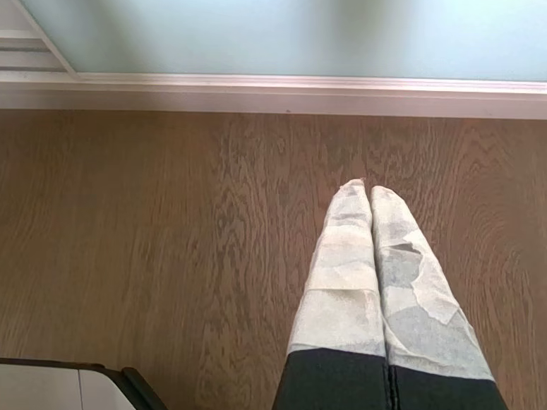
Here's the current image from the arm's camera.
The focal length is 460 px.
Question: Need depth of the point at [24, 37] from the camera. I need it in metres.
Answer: About 0.867 m from the camera.

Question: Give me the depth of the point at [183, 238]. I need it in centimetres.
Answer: I'd estimate 77.6 cm.

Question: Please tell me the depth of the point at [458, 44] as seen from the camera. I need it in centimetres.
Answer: Its depth is about 66.7 cm.

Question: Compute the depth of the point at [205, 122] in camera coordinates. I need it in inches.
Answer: About 33.7 in from the camera.

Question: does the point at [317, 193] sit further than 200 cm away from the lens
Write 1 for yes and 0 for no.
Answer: 0

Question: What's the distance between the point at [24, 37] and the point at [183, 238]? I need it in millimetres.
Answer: Close to 464 mm.

